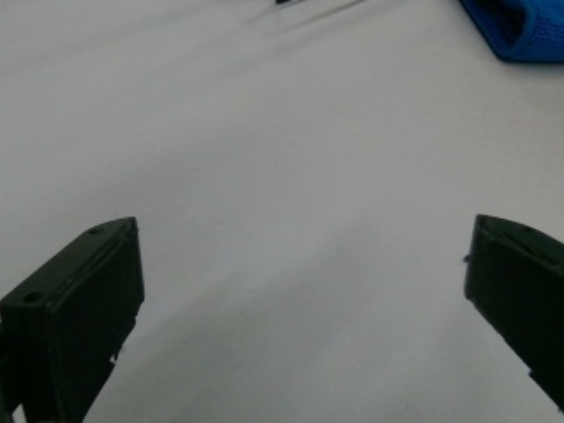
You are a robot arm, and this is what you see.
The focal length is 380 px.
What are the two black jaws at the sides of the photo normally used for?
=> Gripping and holding objects
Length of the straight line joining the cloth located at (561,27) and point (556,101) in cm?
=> 4.2 cm
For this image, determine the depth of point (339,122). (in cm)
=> 18.7 cm
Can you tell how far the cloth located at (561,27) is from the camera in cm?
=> 21.4 cm
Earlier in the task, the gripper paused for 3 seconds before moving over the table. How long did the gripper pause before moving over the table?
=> 3 seconds
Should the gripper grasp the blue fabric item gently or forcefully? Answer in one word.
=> Gently
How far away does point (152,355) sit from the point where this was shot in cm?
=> 12.2 cm
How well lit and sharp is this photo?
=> Dim and slightly blurry
